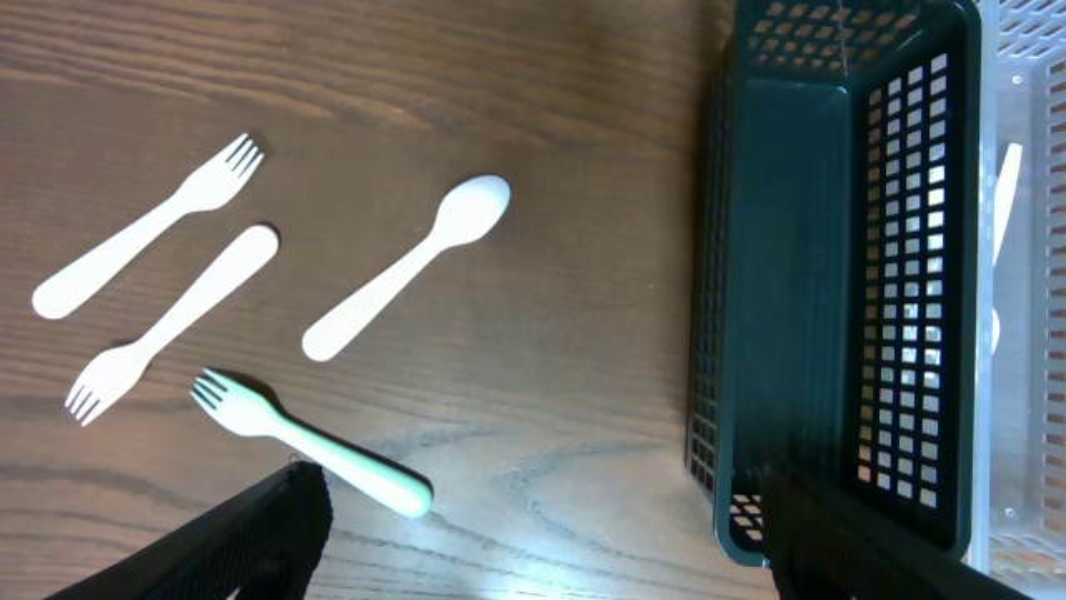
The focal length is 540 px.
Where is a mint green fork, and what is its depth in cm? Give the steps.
Location: (242, 410)
Edges: (194, 385), (427, 510)
Apparent size = sqrt((427 - 194)^2 + (510 - 385)^2) = 264 px
Physical size: about 15.9 cm
Distance from the camera = focal length * physical size / apparent size = 540 * 15.9 / 264 = 32.5 cm
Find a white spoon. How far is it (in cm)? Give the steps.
Location: (472, 209)
Edges: (317, 358), (502, 179)
Apparent size = sqrt((502 - 317)^2 + (358 - 179)^2) = 257 px
Physical size: about 15.8 cm
Distance from the camera = focal length * physical size / apparent size = 540 * 15.8 / 257 = 33.2 cm
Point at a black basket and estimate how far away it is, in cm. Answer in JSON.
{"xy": [835, 302], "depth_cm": 34.9}
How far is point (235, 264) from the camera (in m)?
0.33
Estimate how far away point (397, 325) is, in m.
0.33
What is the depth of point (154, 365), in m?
0.32
